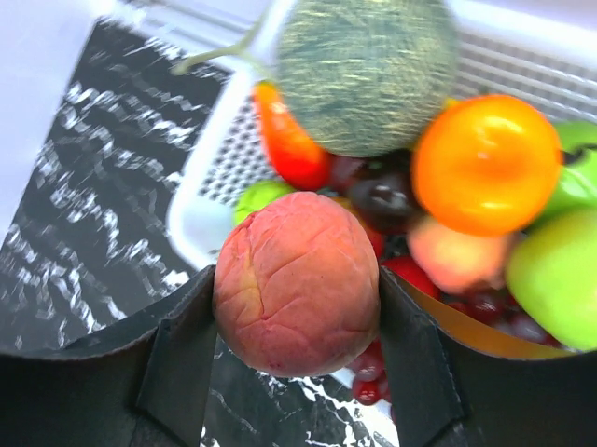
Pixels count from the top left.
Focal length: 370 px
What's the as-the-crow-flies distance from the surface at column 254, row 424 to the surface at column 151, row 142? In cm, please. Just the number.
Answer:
37.1
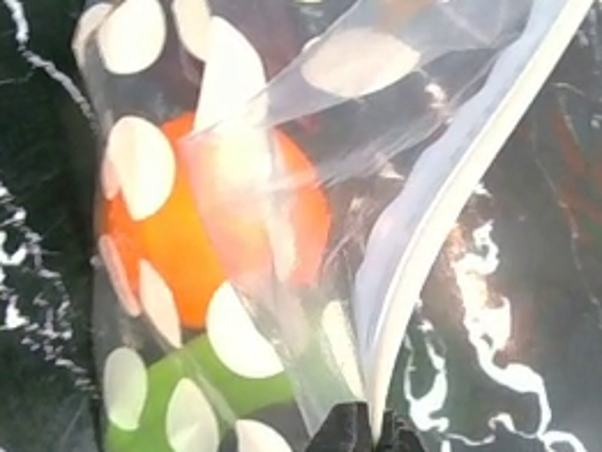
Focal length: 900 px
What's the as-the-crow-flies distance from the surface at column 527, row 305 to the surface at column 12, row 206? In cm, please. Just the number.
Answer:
20.8
